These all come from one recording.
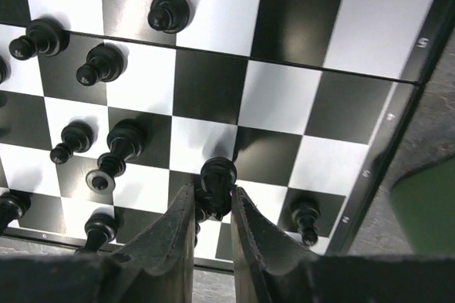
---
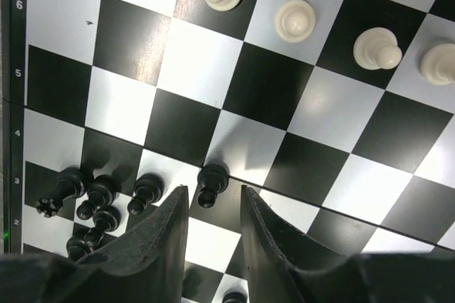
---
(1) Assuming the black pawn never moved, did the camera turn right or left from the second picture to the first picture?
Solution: right
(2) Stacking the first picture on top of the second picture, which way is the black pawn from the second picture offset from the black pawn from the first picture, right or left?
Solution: right
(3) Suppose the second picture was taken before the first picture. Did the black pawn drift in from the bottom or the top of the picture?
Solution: the bottom
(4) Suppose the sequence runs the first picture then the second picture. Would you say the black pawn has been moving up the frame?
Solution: no
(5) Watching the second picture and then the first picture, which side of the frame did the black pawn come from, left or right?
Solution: right
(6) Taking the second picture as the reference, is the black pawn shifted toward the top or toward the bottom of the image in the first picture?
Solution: toward the top
